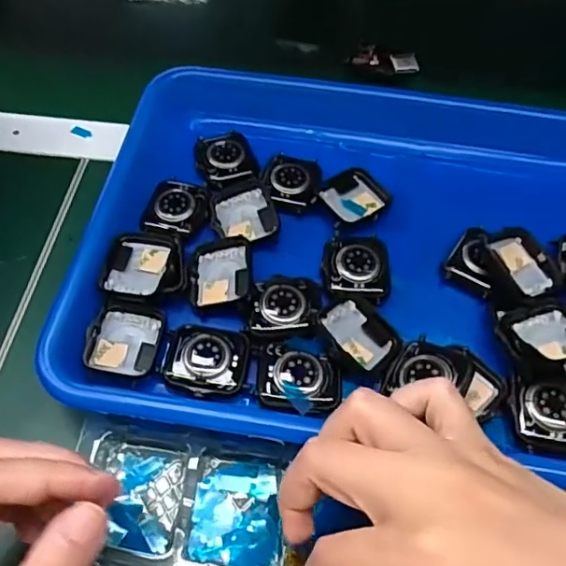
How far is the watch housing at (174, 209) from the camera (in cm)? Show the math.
Endpoints: (147, 204), (208, 218)
Physical size ≈ 3.8 cm
Size in the image = √((208 - 147)² + (218 - 204)²) = 63 px
Focal length ≈ 540 px
Depth = focal length × physical size / size in the image = 540 × 3.8 / 63 = 32.6 cm
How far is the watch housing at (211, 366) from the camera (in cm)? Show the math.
Endpoints: (163, 363), (247, 363)
Physical size ≈ 4.3 cm
Size in the image = 247 - 163 = 84 px
Depth = focal length × physical size / size in the image = 540 × 4.3 / 84 = 27.6 cm
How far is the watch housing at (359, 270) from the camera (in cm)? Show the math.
Endpoints: (321, 271), (389, 271)
Physical size ≈ 3.9 cm
Size in the image = 389 - 321 = 68 px
Depth = focal length × physical size / size in the image = 540 × 3.9 / 68 = 31.0 cm
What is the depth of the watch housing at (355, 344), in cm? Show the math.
Endpoints: (328, 308), (387, 366)
Physical size ≈ 4.3 cm
Size in the image = √((387 - 328)² + (366 - 308)²) = 83 px
Depth = focal length × physical size / size in the image = 540 × 4.3 / 83 = 28.0 cm
